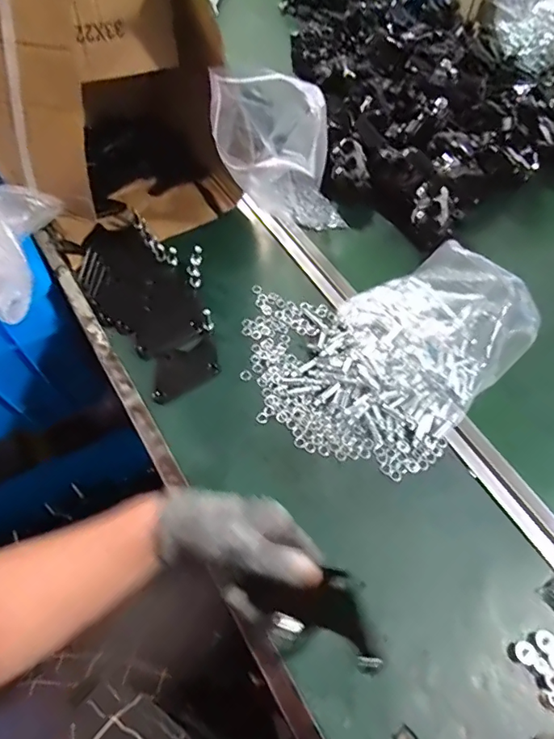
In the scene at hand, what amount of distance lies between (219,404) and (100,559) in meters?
0.23

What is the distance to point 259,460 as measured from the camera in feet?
1.73

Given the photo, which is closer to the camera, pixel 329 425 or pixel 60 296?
pixel 329 425

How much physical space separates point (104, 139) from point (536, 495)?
2.436 feet

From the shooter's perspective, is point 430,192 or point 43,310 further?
point 430,192

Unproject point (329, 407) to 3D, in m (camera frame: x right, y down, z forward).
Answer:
(0.060, 0.044, 0.552)

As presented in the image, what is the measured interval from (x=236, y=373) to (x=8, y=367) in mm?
316

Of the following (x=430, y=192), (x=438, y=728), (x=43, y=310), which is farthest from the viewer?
(x=430, y=192)

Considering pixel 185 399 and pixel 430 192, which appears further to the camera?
pixel 430 192

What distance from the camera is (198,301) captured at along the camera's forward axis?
0.62 meters

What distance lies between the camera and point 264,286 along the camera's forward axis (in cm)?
64.8

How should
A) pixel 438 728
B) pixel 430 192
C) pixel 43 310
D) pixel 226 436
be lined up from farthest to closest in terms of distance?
pixel 430 192 → pixel 43 310 → pixel 226 436 → pixel 438 728

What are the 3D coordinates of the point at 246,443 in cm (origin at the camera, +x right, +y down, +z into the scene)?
(-3.3, 8.2, 53.7)

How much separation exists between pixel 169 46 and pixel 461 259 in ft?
1.46

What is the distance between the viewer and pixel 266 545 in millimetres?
363

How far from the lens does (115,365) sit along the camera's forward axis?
0.58 m

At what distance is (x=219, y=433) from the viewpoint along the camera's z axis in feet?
1.78

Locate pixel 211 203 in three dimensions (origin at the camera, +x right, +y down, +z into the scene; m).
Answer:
(-0.099, -0.248, 0.728)

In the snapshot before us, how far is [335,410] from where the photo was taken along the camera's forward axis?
0.55m

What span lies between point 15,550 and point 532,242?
0.78 m

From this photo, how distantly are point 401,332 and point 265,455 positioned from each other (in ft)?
0.72

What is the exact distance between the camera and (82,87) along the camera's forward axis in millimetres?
556

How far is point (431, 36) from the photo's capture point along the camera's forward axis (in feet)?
2.98
